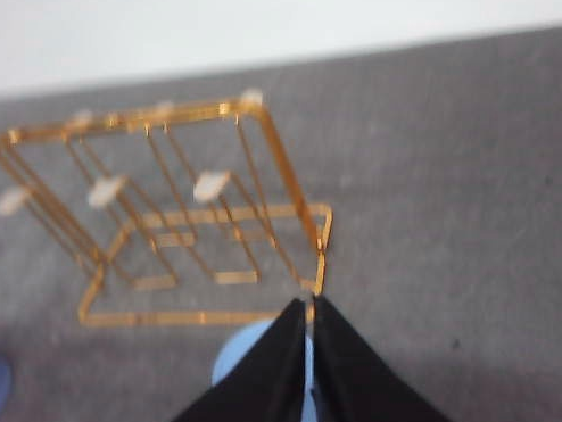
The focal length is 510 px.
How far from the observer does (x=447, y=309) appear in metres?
0.384

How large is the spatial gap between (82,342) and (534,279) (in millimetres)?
381

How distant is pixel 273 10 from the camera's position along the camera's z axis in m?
0.714

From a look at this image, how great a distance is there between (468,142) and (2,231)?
544 millimetres

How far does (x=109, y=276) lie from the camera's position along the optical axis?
1.714 ft

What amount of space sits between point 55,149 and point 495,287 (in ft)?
2.055

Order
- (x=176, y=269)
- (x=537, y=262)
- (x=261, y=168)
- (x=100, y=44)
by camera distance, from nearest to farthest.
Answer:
(x=537, y=262), (x=176, y=269), (x=261, y=168), (x=100, y=44)

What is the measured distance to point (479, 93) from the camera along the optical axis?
55.4cm

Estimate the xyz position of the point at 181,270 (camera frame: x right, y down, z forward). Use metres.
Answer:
(-0.095, 0.056, 0.500)

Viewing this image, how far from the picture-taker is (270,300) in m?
0.441

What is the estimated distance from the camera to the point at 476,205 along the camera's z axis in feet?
1.463

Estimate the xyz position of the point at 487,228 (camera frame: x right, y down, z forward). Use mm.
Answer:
(173, 14, 424)

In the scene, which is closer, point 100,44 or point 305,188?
point 305,188

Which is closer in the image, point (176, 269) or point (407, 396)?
point (407, 396)

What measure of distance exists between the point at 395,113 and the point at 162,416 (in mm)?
387

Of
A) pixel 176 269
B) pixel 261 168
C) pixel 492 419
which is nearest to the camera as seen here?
pixel 492 419

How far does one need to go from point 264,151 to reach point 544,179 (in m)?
0.297

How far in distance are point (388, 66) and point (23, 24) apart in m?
0.596

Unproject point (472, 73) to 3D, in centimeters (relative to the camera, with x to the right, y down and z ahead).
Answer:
(22.4, -16.1, 58.7)

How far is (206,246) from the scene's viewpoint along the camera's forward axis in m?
0.512

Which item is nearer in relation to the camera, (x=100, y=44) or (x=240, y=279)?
(x=240, y=279)

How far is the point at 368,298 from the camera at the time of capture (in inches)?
16.21

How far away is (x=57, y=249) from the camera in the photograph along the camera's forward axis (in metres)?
0.580
